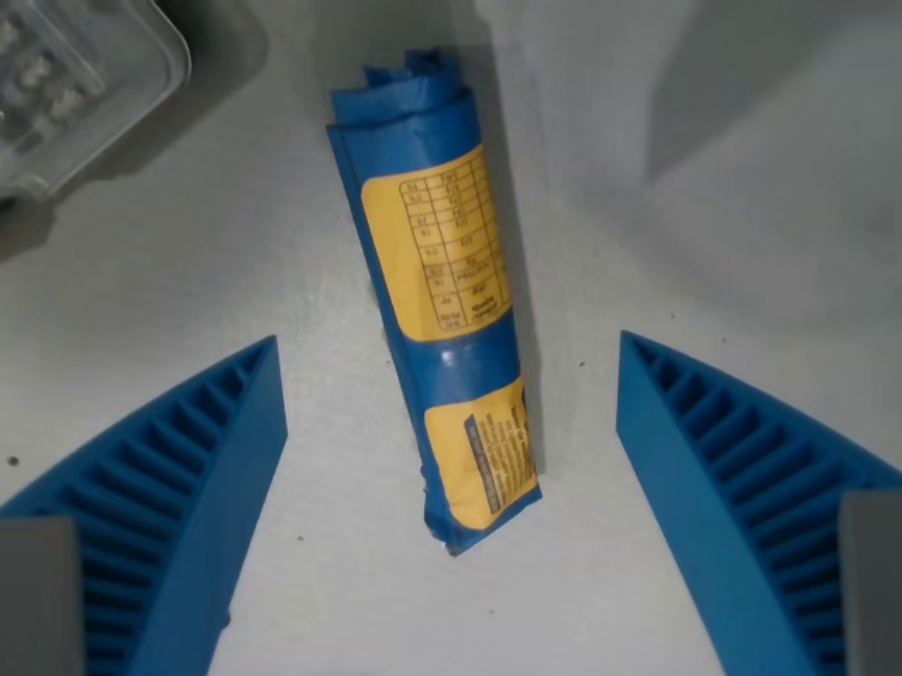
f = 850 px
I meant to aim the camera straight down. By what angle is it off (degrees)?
26°

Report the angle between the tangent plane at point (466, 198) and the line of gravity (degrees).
63°

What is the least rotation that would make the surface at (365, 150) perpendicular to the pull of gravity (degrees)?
30°

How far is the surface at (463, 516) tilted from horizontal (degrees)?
9°

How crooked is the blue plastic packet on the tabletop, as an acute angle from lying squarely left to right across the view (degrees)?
79°

